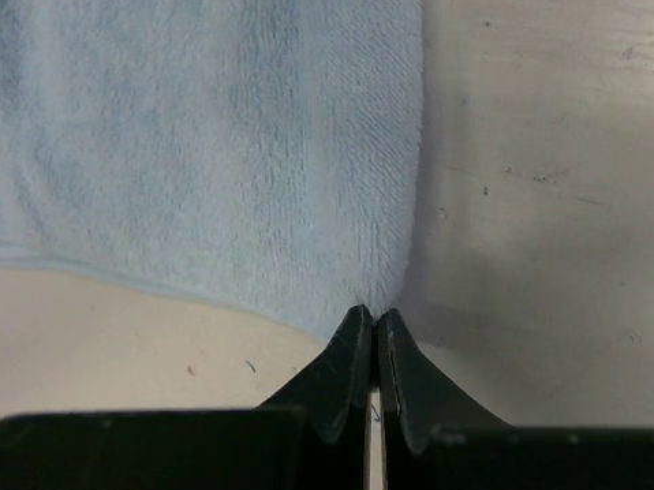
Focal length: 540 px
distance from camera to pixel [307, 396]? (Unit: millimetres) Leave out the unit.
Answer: 86
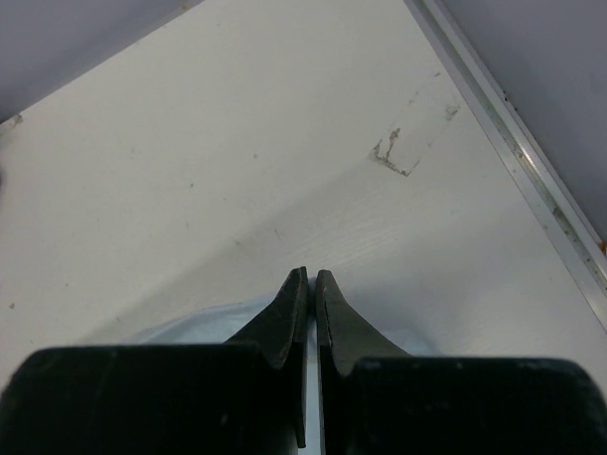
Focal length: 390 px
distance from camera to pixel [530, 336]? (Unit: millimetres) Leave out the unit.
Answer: 339
